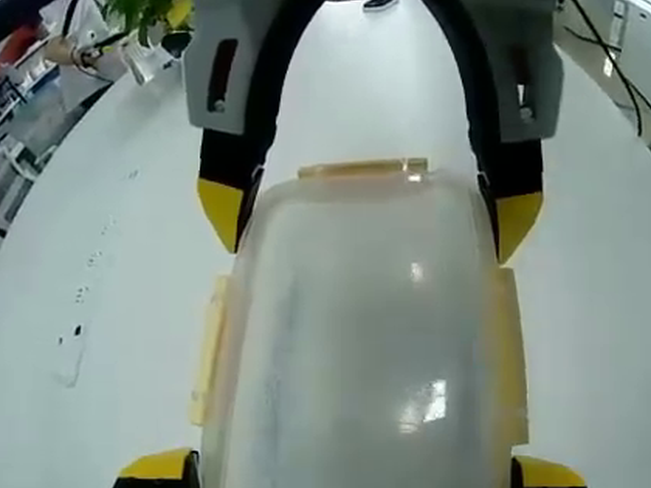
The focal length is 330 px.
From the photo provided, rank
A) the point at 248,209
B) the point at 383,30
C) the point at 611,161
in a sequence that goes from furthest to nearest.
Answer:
the point at 383,30 → the point at 611,161 → the point at 248,209

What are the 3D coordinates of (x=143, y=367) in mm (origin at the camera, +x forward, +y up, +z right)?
(207, -85, -140)

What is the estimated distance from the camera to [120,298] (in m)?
0.256

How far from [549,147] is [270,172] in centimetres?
24.6

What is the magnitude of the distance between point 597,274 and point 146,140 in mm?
548

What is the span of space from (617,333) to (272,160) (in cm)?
30.3

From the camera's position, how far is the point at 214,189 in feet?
0.396

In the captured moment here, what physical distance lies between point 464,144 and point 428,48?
22.6cm

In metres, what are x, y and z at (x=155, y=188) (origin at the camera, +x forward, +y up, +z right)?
(0.334, 0.070, -0.191)

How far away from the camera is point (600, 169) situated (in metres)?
0.206

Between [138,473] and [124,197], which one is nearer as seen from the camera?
[138,473]

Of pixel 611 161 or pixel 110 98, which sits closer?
pixel 611 161

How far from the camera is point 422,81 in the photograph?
323 millimetres

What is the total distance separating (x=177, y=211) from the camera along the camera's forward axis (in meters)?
0.294

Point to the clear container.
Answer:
(358, 388)

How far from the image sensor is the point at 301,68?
1.339ft

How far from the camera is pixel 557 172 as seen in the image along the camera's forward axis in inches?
8.39

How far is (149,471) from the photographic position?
0.237 feet

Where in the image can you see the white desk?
[51, 326]
